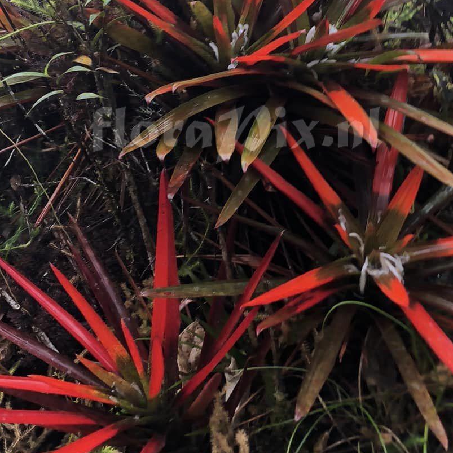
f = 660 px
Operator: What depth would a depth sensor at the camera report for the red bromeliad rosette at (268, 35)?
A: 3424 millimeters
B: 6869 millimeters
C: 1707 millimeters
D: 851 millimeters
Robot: D: 851 millimeters
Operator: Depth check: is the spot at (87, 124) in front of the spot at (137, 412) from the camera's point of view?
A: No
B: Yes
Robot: A: No
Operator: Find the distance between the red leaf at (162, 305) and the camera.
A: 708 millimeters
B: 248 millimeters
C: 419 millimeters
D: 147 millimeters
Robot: A: 708 millimeters
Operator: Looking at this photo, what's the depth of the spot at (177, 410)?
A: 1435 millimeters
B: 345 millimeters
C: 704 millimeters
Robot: C: 704 millimeters
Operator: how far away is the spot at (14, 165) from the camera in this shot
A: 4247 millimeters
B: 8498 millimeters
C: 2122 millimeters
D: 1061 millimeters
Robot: D: 1061 millimeters
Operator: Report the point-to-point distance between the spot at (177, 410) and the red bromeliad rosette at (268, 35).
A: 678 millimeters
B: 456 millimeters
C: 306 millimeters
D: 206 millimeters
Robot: B: 456 millimeters
